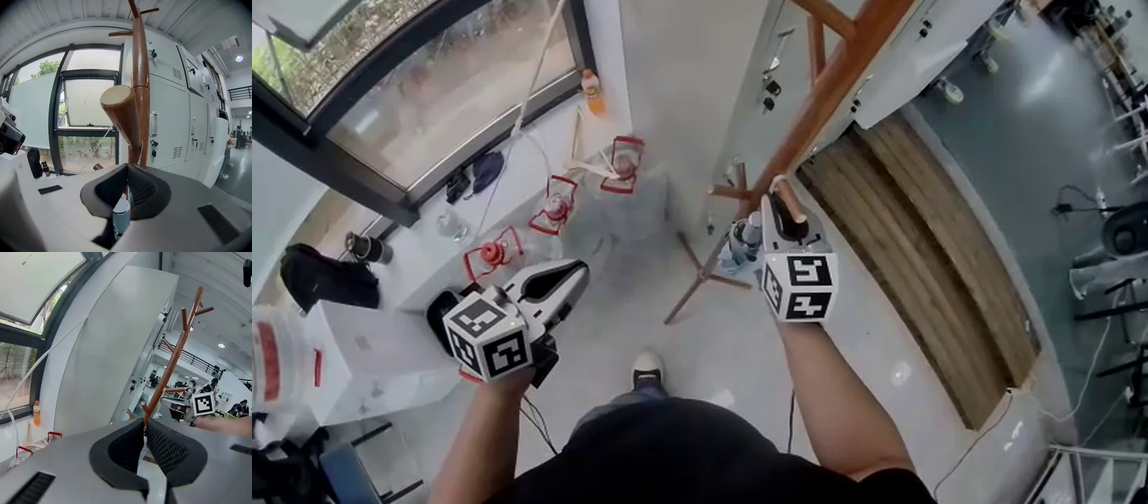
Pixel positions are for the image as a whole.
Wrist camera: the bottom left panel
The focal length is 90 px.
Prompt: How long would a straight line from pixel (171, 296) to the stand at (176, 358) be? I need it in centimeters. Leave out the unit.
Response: 48.3

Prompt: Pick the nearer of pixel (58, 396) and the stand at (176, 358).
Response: stand at (176, 358)

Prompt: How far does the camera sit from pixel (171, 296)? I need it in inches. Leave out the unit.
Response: 18.1

